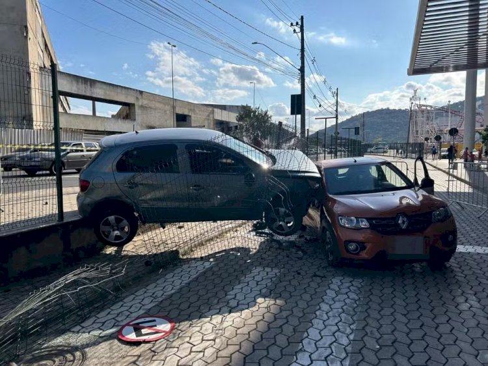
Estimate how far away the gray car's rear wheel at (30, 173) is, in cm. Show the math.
Endpoints: (24, 170), (37, 172)
Real size ~ 31.8 cm
Apparent size = sqrt((37 - 24)**2 + (172 - 170)**2) = 13 px
Focal length ~ 350 px
Depth = focal length * real size / apparent size = 350 * 31.8 / 13 = 856.2 cm
